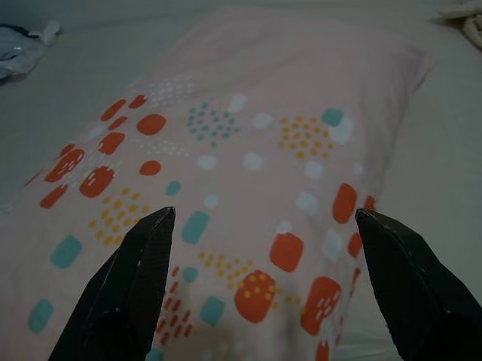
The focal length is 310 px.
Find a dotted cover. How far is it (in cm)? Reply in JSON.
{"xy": [256, 135], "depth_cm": 31.3}
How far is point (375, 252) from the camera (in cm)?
9.8
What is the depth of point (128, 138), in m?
0.328
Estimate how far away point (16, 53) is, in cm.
86.9
